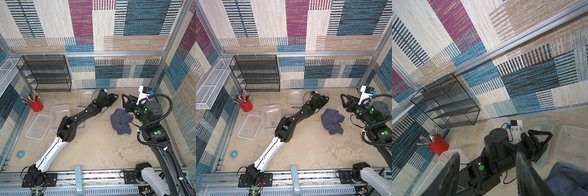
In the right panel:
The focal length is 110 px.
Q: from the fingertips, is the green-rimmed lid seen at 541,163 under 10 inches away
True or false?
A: False
